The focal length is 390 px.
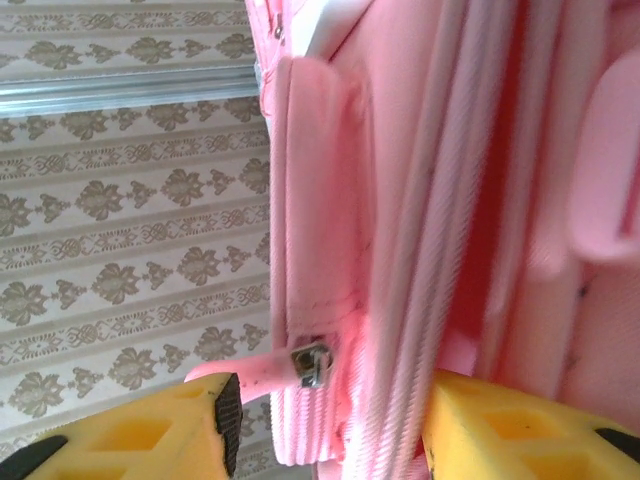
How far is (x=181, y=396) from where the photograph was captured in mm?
77

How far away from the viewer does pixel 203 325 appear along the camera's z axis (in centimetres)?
66.8

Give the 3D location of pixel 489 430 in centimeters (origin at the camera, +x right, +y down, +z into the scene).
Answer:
(2.7, 3.1, 6.3)

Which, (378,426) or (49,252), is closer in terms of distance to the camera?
(378,426)

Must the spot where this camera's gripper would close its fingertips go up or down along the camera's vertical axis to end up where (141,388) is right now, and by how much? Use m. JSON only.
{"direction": "down", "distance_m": 0.206}

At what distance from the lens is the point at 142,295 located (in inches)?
25.41

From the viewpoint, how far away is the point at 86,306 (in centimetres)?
62.0

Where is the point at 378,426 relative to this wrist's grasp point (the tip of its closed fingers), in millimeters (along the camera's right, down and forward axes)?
(11, 5, -9)

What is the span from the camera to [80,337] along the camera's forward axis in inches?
24.09

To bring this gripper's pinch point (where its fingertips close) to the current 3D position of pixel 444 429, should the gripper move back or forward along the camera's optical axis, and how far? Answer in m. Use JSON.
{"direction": "back", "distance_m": 0.019}

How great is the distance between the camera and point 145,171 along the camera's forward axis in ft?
2.20

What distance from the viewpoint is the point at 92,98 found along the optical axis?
646 mm

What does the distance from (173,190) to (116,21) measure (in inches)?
10.33

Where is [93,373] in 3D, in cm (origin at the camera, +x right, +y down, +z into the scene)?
(-36.3, 21.2, 61.1)

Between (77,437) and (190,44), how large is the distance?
0.67 metres

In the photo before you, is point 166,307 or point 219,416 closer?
point 219,416

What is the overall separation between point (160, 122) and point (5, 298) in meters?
0.37

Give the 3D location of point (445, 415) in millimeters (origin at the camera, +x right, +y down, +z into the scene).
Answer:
(23, 34, 74)

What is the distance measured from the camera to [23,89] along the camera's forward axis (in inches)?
23.98

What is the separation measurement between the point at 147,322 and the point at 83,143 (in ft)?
1.04

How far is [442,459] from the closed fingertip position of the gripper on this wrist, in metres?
0.03

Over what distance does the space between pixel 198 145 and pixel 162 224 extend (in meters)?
0.16

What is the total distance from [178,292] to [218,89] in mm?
371

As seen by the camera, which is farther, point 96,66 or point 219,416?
point 96,66

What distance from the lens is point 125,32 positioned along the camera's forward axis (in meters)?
0.55
